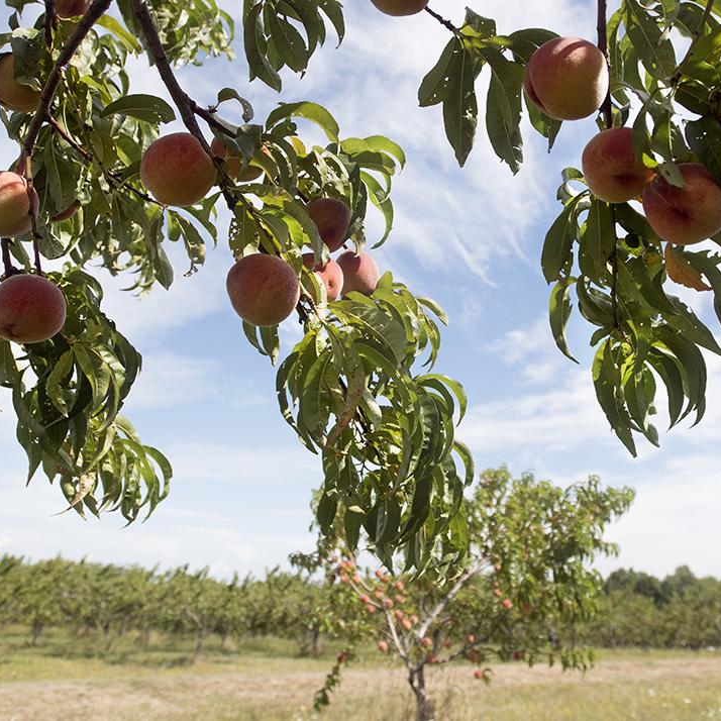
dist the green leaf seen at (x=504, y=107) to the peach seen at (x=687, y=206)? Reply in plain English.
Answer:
It's about 8.7in.
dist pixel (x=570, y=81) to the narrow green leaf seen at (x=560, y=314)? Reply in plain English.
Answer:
It's about 8.1in.
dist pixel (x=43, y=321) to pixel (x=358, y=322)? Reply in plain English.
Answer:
It's about 14.8in.
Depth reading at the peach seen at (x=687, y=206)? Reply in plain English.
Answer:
The camera is 19.8in from the peach seen at (x=687, y=206).
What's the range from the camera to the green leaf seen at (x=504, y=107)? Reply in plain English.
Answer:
The green leaf seen at (x=504, y=107) sits about 25.6in away.
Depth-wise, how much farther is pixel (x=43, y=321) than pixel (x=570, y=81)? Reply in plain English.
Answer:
It's 10.0in farther away.
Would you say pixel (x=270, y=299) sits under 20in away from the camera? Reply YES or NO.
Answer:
NO
